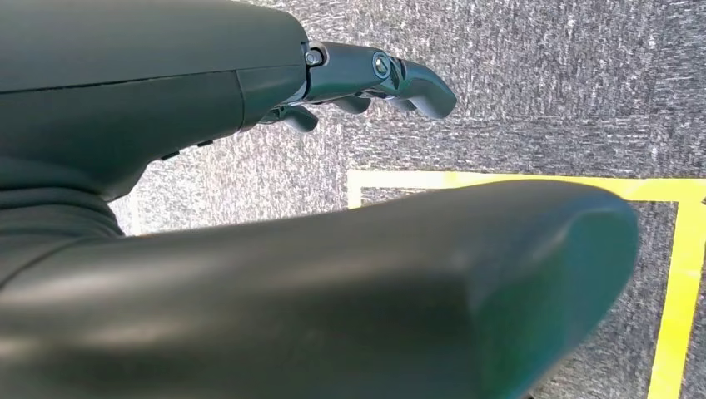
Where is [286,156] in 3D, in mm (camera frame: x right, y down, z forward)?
(-98, -67, 520)

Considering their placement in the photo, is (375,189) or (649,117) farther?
(375,189)

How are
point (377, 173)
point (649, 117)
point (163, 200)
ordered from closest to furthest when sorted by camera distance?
point (649, 117), point (377, 173), point (163, 200)

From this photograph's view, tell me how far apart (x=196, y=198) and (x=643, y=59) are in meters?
0.63

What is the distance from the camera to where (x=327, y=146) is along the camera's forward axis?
48.4 cm

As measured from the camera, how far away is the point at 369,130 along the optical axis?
1.483 ft

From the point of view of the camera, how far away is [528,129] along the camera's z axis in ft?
1.20

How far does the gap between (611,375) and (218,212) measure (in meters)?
0.57

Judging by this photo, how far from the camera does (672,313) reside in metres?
0.32

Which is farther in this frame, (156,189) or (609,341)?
(156,189)

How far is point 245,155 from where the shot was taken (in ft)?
1.84

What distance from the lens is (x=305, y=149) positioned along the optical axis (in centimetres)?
50.2

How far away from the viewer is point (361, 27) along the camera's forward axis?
1.455 ft

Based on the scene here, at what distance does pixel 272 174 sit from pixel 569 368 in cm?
43.8

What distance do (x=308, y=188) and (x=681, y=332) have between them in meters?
0.43

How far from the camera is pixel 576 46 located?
338 millimetres

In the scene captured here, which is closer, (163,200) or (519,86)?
(519,86)

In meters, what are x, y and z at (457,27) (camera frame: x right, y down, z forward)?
(0.112, -0.192, 0.388)

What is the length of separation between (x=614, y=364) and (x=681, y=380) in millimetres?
48

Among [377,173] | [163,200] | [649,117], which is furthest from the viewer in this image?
[163,200]

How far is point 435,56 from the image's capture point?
15.87 inches

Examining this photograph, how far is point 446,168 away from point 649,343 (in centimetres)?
25.4

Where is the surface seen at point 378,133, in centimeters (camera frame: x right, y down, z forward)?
(3.0, -8.6, 44.6)
